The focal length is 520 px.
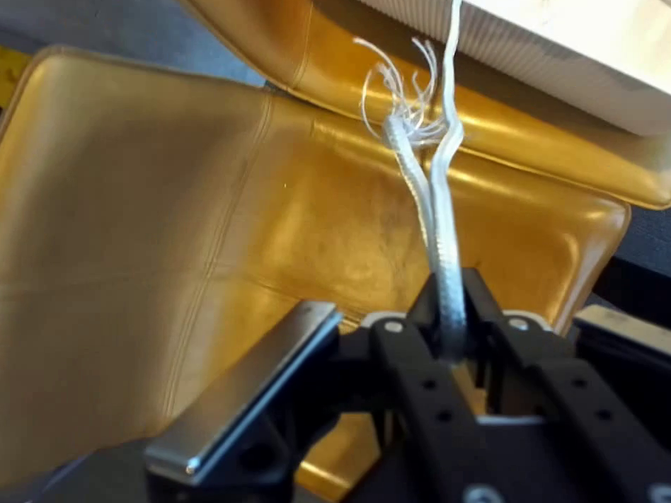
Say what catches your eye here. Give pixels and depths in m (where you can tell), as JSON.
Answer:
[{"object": "gold-brown chair", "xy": [100, 243], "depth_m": 0.436}, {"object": "white rope", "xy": [443, 216]}]

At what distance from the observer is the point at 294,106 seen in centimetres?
55.0

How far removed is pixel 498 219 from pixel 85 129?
39.2cm

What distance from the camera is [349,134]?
557 mm

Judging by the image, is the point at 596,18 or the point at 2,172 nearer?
the point at 2,172

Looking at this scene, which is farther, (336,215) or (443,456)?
(336,215)

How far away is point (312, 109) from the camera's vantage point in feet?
1.82

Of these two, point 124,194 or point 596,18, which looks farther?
point 596,18

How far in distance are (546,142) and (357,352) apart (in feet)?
1.53

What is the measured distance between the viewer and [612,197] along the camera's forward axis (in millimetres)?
516

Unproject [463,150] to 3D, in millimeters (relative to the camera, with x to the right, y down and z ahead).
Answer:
(135, -106, 539)

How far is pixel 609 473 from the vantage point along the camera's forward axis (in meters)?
0.08

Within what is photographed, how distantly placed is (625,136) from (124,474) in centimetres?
164.9

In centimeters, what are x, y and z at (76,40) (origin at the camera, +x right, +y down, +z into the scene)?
(-30.0, -24.6, 61.9)

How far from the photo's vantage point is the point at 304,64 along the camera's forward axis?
1.702ft

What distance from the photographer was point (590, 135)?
506mm

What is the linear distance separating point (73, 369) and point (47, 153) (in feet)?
0.73

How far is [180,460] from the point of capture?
3.32 inches
